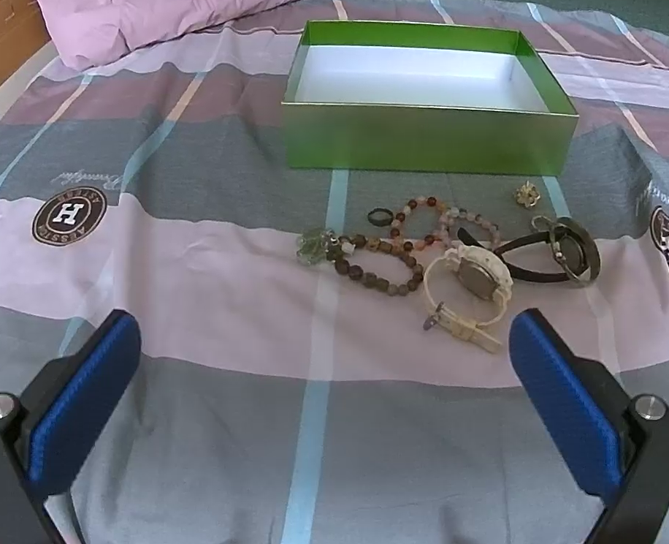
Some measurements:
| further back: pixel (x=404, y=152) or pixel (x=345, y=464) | pixel (x=404, y=152) |
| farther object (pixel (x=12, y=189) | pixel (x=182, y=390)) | pixel (x=12, y=189) |
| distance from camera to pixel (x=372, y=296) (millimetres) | 321 |
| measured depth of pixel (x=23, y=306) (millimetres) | 303 |
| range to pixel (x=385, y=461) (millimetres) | 246 |
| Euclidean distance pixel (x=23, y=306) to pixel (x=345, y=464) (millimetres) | 273 |
